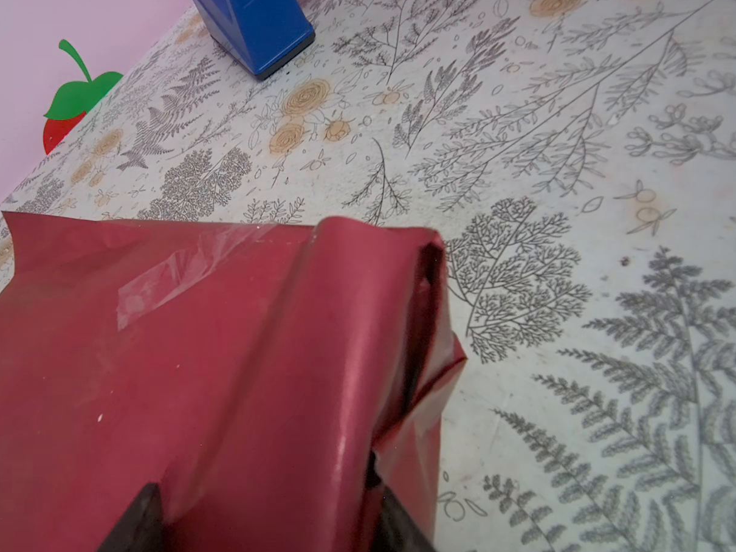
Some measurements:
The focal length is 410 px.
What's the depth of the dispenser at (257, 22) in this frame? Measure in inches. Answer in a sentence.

The depth of the dispenser at (257, 22) is 12.4 in.

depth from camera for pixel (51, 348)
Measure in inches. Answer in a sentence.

Along the camera's viewing axis, pixel (51, 348) is 4.9 in out.

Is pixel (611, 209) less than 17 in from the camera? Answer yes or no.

yes

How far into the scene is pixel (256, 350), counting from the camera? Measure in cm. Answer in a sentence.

Measured from the camera, pixel (256, 350) is 10.1 cm away.

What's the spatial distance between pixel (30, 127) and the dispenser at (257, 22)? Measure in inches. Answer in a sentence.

From pixel (30, 127) to the dispenser at (257, 22) it is 13.7 in.

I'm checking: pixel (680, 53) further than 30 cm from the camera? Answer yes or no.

no

